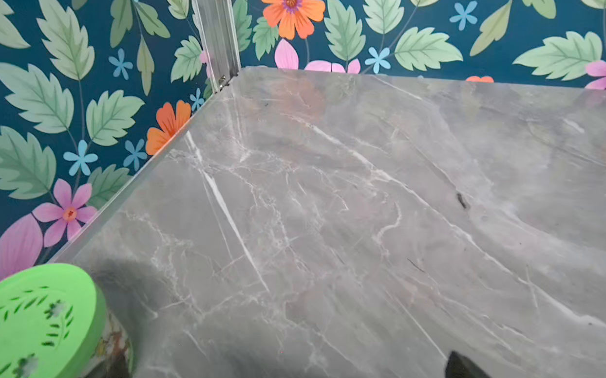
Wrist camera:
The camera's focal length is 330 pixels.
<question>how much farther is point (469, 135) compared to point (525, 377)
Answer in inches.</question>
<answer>About 5.9 inches</answer>
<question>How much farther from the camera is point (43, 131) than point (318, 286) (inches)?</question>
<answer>About 2.3 inches</answer>
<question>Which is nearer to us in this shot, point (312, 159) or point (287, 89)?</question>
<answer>Point (312, 159)</answer>
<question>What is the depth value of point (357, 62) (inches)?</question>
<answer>About 17.6 inches</answer>
